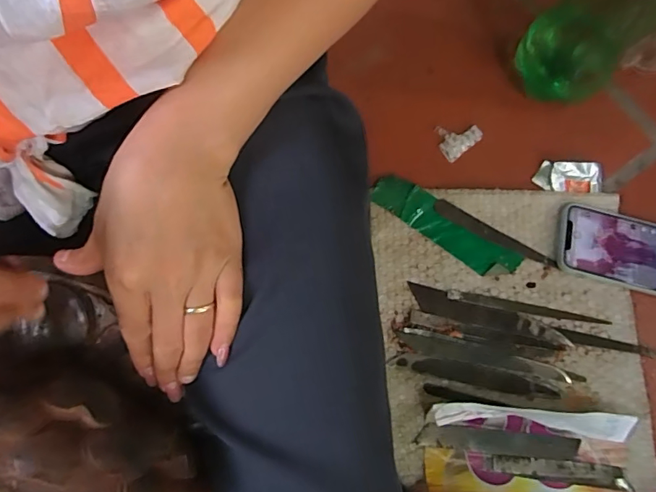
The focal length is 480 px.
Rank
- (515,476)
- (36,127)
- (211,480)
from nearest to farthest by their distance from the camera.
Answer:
(36,127)
(211,480)
(515,476)

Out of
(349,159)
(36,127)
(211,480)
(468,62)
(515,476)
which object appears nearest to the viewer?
(36,127)

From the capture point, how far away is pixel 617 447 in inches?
17.77

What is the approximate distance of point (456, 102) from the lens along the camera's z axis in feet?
1.82

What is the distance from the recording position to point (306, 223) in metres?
0.28

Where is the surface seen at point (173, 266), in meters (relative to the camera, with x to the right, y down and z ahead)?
(-0.082, 0.011, 0.252)

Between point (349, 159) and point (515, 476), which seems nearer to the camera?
point (349, 159)

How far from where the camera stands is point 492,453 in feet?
1.48

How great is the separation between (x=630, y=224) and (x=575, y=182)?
7.1cm

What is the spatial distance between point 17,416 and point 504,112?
1.787ft

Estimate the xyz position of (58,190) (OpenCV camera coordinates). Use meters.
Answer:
(-0.169, -0.035, 0.298)

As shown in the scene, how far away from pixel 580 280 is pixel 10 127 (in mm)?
508

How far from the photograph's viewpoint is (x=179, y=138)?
253 millimetres

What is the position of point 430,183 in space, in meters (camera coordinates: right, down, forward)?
(0.113, -0.069, 0.528)

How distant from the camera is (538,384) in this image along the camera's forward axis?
46.9 cm

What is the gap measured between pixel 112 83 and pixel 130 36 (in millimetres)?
25

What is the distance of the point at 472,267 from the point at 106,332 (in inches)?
14.09

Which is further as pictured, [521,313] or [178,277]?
[521,313]

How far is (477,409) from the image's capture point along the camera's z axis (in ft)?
1.41

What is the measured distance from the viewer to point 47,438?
231 mm

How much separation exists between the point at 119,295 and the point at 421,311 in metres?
0.32

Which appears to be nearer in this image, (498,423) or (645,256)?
(498,423)

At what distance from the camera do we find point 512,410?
434 millimetres
